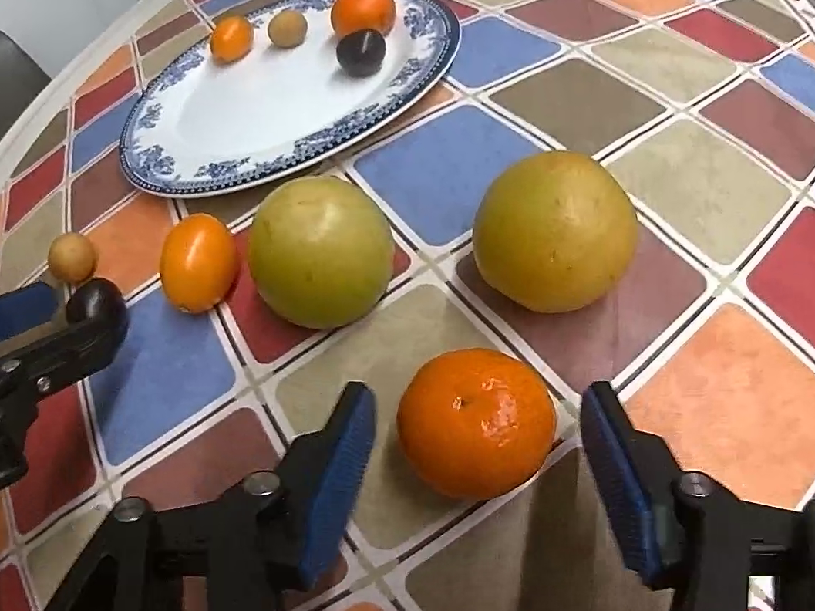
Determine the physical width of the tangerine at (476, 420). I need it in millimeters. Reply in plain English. 39 millimetres or so.
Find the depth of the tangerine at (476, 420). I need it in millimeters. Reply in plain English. 105 millimetres, roughly.
